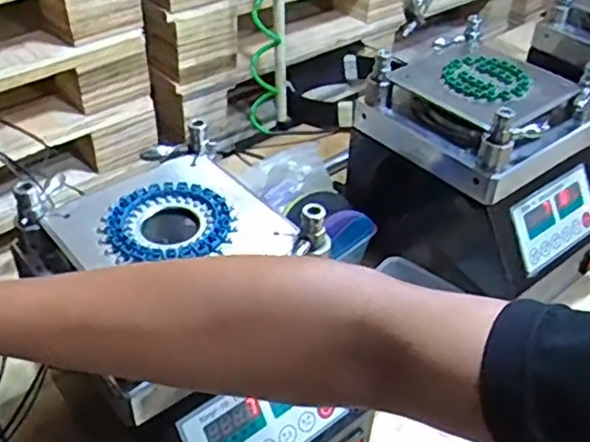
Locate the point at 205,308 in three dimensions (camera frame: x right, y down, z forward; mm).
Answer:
(-43, 42, 307)

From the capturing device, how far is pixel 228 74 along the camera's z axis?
1161 mm

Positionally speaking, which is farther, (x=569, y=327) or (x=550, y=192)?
(x=550, y=192)

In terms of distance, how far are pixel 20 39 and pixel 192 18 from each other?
267 mm

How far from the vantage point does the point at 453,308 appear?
297mm

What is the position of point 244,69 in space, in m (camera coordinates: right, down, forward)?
(-0.095, -0.284, 1.195)

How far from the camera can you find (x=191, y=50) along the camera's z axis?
3.493 ft

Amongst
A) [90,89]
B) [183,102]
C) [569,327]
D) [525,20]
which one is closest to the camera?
[569,327]

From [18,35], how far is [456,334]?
0.920 meters

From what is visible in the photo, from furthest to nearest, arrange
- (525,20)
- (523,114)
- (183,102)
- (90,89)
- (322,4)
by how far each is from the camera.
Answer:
(525,20), (322,4), (183,102), (90,89), (523,114)

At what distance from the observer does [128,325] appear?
0.310 m

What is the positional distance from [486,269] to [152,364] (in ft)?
1.813

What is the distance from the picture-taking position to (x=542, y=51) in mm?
1021

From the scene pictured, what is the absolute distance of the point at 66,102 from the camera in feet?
3.397

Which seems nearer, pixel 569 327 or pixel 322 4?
pixel 569 327

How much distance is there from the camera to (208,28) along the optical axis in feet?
3.487

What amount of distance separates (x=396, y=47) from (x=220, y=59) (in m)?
0.486

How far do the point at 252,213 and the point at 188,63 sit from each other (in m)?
0.587

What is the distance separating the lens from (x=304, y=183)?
901 mm

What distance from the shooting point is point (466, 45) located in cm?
86.8

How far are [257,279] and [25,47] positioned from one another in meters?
0.796

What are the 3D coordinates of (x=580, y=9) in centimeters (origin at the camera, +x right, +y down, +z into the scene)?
(44.2, -32.8, 99.2)

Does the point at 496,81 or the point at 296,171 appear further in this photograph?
the point at 296,171
